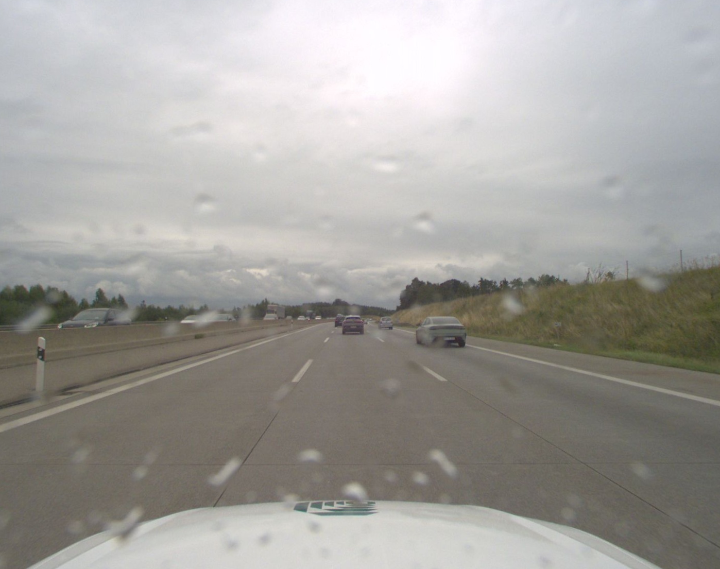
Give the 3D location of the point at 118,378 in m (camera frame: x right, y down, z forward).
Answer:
(-6.26, 2.39, 12.38)

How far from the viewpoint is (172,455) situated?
528 centimetres

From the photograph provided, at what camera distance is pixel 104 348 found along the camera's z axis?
16584 mm

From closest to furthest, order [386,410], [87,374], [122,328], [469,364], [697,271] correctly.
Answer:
1. [386,410]
2. [87,374]
3. [469,364]
4. [122,328]
5. [697,271]

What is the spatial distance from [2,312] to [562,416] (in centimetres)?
7464

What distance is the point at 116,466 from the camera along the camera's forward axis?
15.9 ft

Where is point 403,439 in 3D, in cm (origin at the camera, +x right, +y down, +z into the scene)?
(50, 186, 602)

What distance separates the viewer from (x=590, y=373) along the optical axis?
1283 centimetres

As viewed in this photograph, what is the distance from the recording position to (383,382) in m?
11.1

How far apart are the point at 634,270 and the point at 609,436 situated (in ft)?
97.2

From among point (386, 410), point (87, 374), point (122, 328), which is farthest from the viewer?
point (122, 328)

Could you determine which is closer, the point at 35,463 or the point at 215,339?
the point at 35,463

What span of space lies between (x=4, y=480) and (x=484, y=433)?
528 centimetres

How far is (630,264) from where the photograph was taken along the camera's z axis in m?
32.3

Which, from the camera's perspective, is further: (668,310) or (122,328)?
(668,310)

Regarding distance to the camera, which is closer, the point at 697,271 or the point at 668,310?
the point at 668,310

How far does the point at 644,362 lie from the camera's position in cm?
1571

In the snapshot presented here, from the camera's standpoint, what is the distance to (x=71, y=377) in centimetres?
1166

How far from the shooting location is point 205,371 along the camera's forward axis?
13.7m

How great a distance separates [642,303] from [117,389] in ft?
82.1

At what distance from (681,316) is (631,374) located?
11.7 meters

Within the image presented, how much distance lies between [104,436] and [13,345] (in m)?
8.01

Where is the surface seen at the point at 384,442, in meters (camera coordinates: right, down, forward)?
(0.28, 1.85, 5.86)
